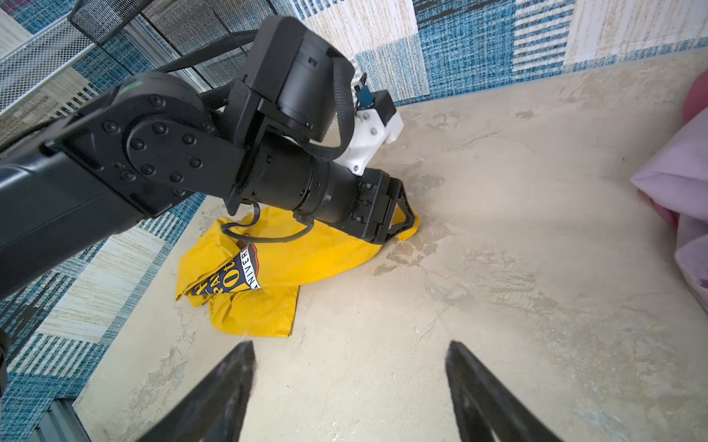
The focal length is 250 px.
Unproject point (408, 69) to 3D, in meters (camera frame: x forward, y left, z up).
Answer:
(0.490, -0.116, 0.273)

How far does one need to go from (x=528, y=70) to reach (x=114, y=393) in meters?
0.920

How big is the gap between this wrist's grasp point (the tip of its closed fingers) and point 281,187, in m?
0.135

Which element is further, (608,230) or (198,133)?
(608,230)

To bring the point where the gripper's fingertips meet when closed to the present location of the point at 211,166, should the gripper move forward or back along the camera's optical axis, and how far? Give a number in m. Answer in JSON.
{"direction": "forward", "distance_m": 0.062}

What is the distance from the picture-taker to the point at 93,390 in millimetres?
492

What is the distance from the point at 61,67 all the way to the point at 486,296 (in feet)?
2.657

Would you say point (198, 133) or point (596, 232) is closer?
point (198, 133)

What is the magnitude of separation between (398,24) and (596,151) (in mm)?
351

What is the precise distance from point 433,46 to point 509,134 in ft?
0.675

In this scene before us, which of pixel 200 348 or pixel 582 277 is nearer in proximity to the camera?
pixel 582 277

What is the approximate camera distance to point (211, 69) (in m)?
0.628

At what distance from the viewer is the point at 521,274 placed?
27.4cm

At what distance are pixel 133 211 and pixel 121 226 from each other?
11 mm

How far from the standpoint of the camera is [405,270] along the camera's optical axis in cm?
33.5

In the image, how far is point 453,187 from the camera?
367 mm

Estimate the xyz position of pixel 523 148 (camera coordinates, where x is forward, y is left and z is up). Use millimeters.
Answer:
(349, -244, 91)

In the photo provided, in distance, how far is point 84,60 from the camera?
544 millimetres

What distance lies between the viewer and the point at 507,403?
65 millimetres

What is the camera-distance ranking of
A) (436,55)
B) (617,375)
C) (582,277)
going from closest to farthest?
(617,375) < (582,277) < (436,55)

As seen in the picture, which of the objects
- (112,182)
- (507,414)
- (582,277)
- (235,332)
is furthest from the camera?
(235,332)

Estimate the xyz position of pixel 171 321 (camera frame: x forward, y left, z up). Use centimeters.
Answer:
(49.4, 35.5, -19.3)

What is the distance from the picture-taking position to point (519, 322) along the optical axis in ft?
0.832

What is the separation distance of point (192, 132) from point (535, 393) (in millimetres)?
332

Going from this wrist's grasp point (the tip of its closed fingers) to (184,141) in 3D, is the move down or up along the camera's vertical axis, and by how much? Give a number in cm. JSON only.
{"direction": "up", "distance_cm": 9.2}

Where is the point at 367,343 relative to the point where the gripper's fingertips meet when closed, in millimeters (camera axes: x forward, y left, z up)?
(214, -23, -96)

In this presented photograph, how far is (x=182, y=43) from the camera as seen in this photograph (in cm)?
59.2
